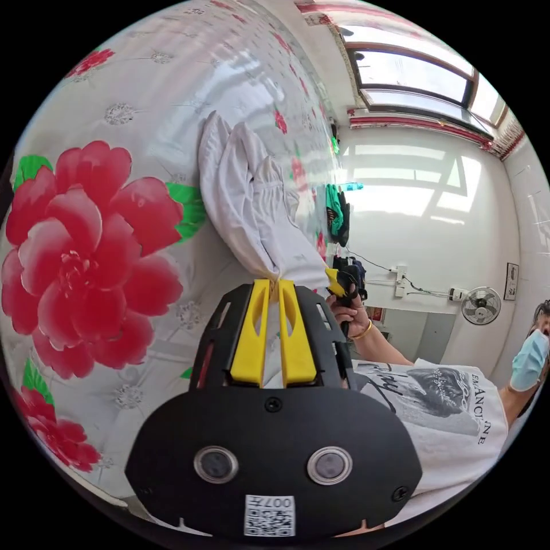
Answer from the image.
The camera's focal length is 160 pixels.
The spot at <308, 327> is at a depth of 0.08 metres.
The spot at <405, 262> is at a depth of 1.23 metres.
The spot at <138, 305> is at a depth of 0.10 metres.
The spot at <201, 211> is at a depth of 0.16 metres.
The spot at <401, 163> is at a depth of 1.08 metres.
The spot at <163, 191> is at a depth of 0.11 metres.
